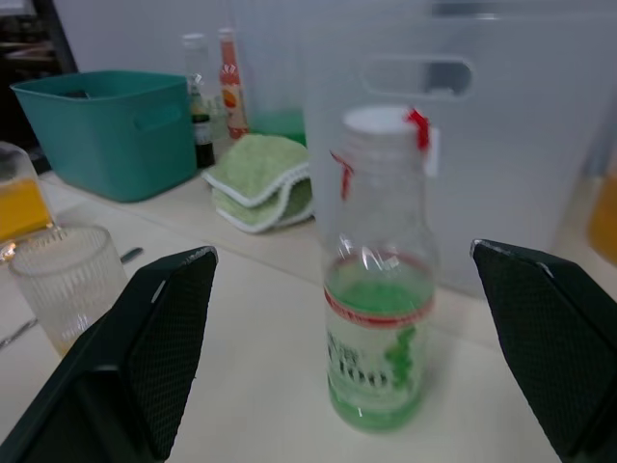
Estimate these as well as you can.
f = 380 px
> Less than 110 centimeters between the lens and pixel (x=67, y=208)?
yes
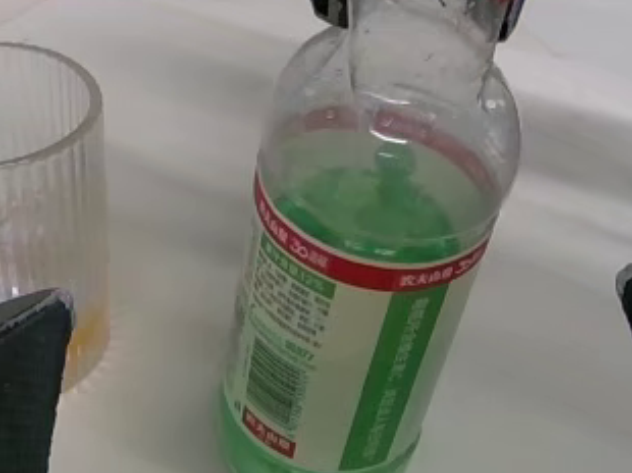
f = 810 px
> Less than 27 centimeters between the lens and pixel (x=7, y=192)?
yes
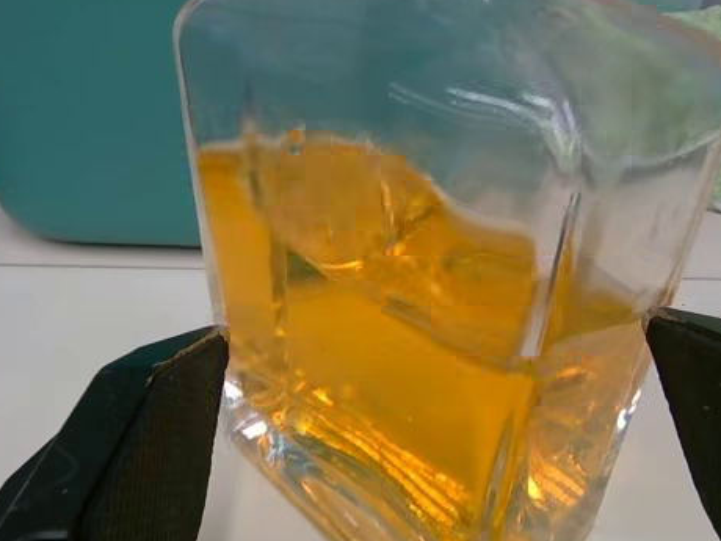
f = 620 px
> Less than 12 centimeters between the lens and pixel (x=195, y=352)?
yes
